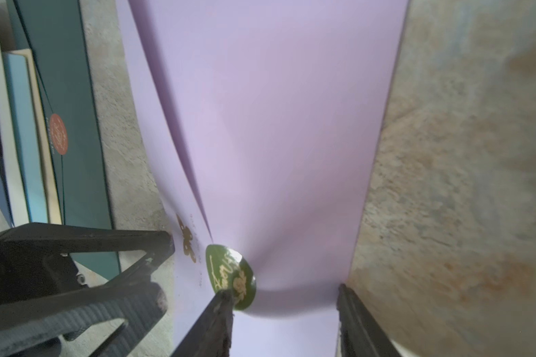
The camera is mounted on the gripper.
Report the lilac envelope's offset above or below the gripper's aim line in the gripper's frame. A rough figure will do. Tell me briefly.
=> A correction of 9 cm up.
To get my fingers lined up with the lilac envelope, which way and how far do I move sideways? A rough figure will do. Tell me briefly.
=> Around 1 cm left.
Depth of the lilac envelope from the viewer? A rough figure will do. Tell me briefly.
=> Depth: 9 cm.
